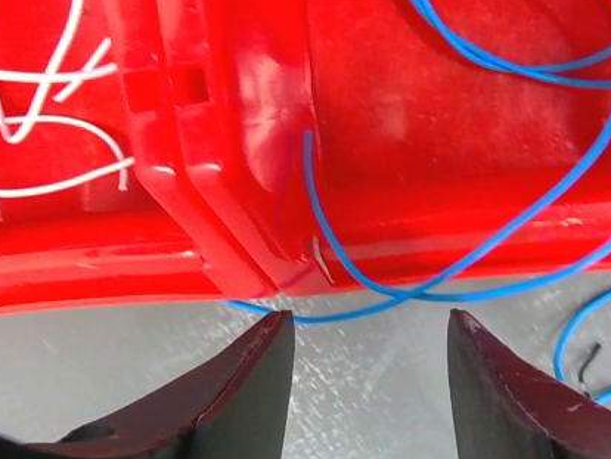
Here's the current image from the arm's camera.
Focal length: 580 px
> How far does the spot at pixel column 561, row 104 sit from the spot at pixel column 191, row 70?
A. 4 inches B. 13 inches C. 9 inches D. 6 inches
A
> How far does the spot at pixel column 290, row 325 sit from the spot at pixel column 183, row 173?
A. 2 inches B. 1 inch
A
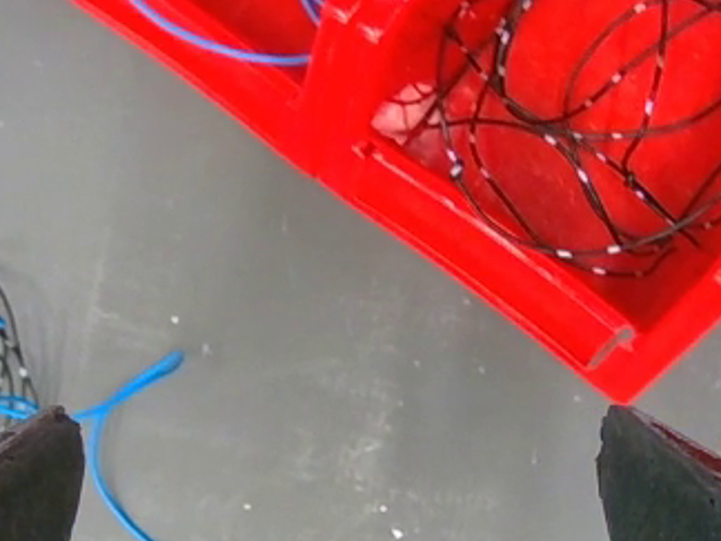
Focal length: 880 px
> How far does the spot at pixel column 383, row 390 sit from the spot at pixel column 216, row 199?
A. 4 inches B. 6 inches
A
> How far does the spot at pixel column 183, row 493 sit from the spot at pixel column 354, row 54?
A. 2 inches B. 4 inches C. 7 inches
C
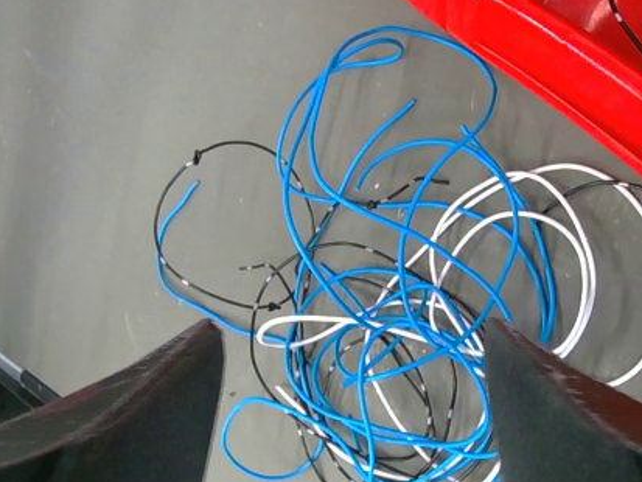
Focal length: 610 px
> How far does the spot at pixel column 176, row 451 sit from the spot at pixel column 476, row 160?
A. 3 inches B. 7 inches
B
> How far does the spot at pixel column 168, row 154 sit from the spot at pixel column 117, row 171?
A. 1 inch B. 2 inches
B
